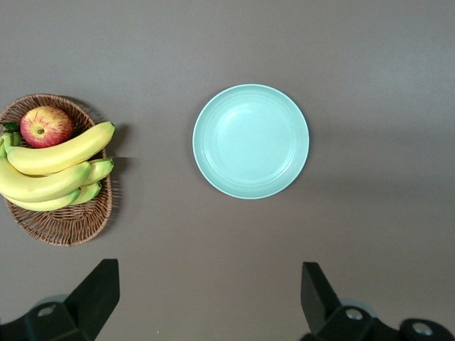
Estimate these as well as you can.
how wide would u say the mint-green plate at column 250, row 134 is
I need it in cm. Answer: Around 19.8 cm
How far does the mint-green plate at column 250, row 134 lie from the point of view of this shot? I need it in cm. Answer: Around 54.8 cm
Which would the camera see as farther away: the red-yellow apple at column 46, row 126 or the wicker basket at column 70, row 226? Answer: The wicker basket
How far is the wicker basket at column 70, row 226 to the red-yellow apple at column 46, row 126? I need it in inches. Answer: Around 8.0 in
